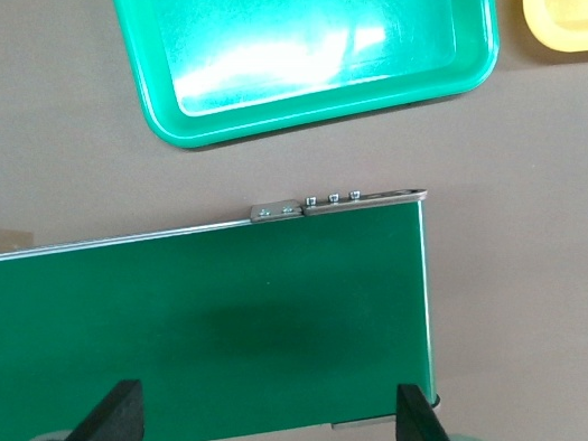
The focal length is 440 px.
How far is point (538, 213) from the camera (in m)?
0.355
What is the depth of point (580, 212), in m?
0.356
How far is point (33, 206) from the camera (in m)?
0.332
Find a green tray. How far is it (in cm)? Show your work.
Pixel: (241, 50)
Edges: (129, 57), (496, 57)
Apparent size = 496 − 129 = 367 px
True size ≈ 25.4 cm
Depth = focal length × true size / apparent size = 440 × 25.4 / 367 = 30.5 cm
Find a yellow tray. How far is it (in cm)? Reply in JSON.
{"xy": [580, 8], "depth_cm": 32.0}
